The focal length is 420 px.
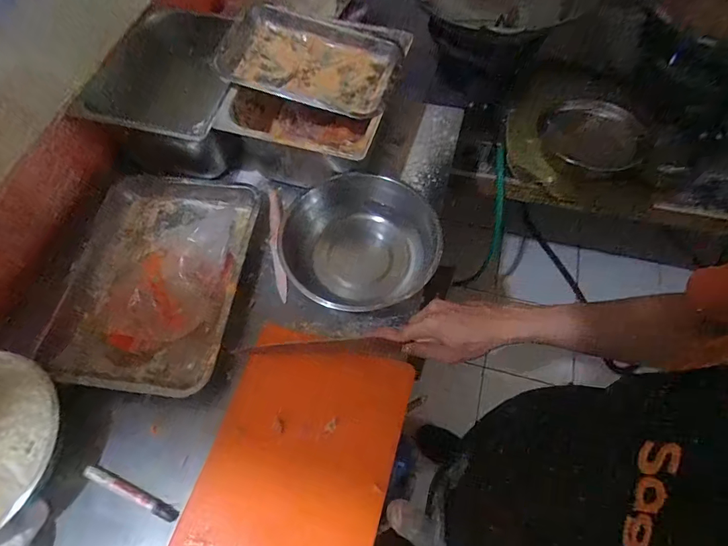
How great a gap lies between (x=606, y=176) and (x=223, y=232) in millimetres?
826

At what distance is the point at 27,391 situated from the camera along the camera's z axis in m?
0.60

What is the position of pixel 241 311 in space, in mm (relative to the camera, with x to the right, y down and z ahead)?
(-195, 61, 649)

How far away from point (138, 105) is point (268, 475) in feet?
2.21

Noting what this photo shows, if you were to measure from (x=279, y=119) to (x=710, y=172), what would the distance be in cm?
88.9

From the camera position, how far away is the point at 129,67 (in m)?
0.70

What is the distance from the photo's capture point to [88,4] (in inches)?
27.54

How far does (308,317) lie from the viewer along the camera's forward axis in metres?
0.66

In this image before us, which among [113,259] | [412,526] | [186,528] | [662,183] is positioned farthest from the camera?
[662,183]

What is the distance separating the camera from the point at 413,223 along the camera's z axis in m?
0.71

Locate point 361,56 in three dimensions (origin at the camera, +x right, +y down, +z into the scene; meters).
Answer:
(-0.005, -0.376, 0.736)

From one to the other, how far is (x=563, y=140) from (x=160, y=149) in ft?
2.90

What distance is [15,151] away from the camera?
625mm

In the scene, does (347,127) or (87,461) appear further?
(347,127)

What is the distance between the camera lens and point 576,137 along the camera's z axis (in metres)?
1.01

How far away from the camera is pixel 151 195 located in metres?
0.76

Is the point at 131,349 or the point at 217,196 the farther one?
the point at 217,196

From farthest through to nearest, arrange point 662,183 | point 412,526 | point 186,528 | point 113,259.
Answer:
point 662,183
point 113,259
point 186,528
point 412,526

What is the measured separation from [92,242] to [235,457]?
46.2cm

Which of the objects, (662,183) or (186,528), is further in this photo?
(662,183)

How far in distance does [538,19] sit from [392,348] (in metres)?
0.70

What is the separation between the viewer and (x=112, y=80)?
28.11 inches

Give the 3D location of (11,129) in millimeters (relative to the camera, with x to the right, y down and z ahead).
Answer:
(-535, -218, 613)
